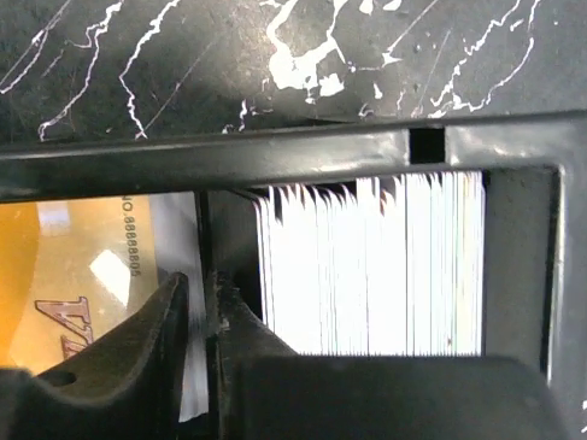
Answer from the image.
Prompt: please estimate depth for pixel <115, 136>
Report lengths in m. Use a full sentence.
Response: The distance between the lens and pixel <115, 136> is 0.162 m.

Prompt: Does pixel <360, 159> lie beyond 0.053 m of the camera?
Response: Yes.

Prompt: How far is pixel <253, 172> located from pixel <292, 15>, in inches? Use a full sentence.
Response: Measured in 3D, the distance from pixel <253, 172> to pixel <292, 15> is 3.4 in.

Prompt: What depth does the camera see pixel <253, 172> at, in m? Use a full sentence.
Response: The camera sees pixel <253, 172> at a depth of 0.095 m.

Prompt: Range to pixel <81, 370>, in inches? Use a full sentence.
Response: From the viewpoint of this photo, pixel <81, 370> is 2.9 in away.

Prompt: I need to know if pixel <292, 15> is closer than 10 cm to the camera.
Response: No.

